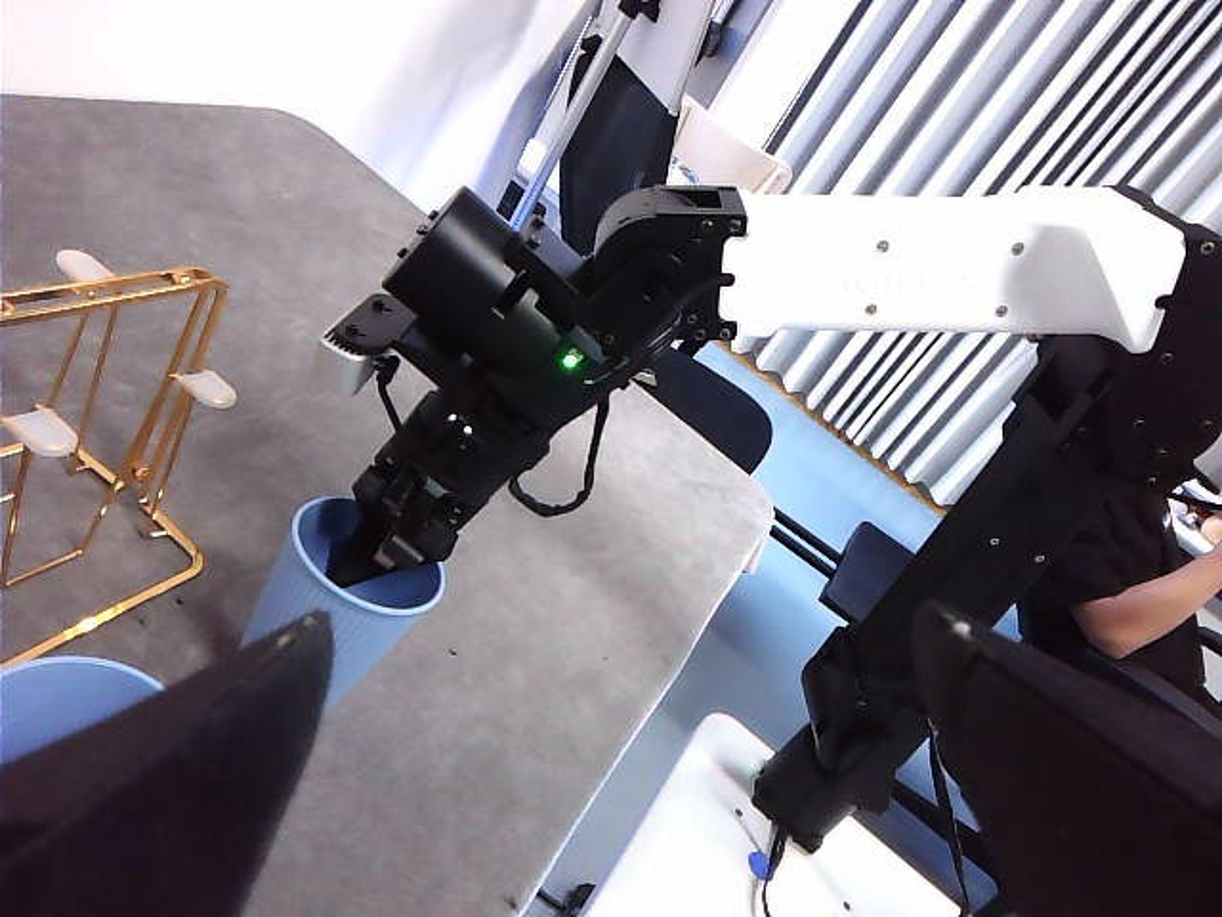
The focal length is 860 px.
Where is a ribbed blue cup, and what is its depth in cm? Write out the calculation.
Pixel: (371, 612)
Endpoints: (279, 558), (394, 643)
Size in pixels = sqrt((394 - 279)^2 + (643 - 558)^2) = 143 px
Actual size ≈ 6.7 cm
Distance from the camera = focal length * actual size / size in pixels = 860 * 6.7 / 143 = 40.3 cm
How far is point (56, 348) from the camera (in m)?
0.587
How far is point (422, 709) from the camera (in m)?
0.527
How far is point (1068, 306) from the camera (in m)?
0.381
